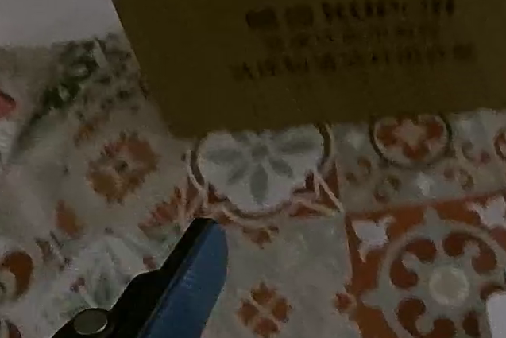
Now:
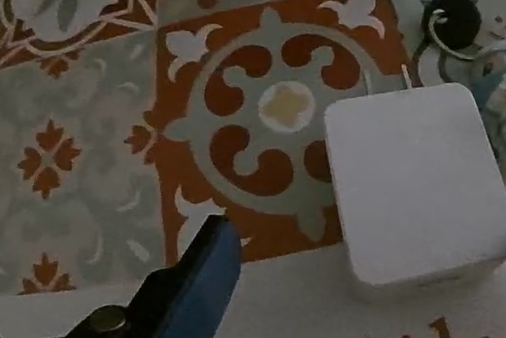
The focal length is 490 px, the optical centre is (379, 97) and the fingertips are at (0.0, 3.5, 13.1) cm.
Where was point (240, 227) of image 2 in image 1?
out of view
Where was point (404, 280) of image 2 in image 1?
out of view
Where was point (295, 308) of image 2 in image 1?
out of view
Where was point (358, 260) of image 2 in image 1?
out of view
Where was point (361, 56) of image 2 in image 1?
[497, 250]
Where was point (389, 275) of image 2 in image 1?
out of view
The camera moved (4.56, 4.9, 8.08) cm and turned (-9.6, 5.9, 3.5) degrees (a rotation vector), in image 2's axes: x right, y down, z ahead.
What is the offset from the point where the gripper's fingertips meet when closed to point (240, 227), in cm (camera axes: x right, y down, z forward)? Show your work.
In image 1: out of view, so can't triangulate
Depth by eye ≈ 13.8 cm
Right of the camera ≈ -4.1 cm
Down from the camera ≈ 3.9 cm
Offset = (right, down, depth) − fingertips = (-4.1, 3.9, 13.8) − (0.0, 3.5, 13.1) = (-4.1, 0.4, 0.7) cm
Between the fingers? maybe
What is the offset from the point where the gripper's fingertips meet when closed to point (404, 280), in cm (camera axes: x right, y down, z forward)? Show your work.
In image 1: out of view, so can't triangulate
Depth by eye ≈ 11.1 cm
Right of the camera ≈ 0.6 cm
Down from the camera ≈ 4.4 cm
Offset = (right, down, depth) − fingertips = (0.6, 4.4, 11.1) − (0.0, 3.5, 13.1) = (0.6, 0.9, -2.0) cm
Between the fingers? yes
